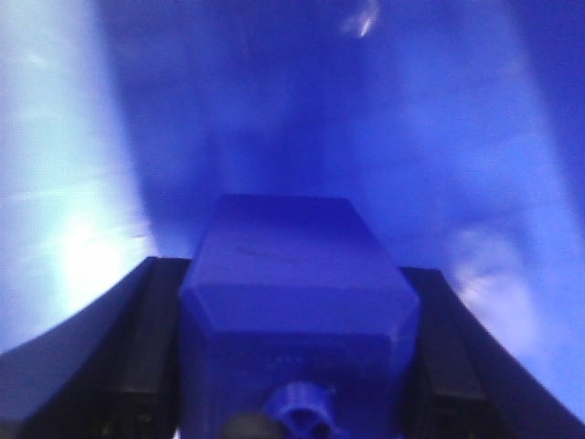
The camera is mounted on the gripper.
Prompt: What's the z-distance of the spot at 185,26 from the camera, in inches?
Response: It's roughly 8.0 in from the lens.

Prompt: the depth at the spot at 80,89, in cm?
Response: Looks like 20.0 cm.

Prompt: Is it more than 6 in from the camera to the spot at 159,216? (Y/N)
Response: Y

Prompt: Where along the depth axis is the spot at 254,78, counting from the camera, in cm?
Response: Looks like 20.1 cm.

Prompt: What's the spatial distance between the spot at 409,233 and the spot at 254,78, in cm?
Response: approx 9.7 cm

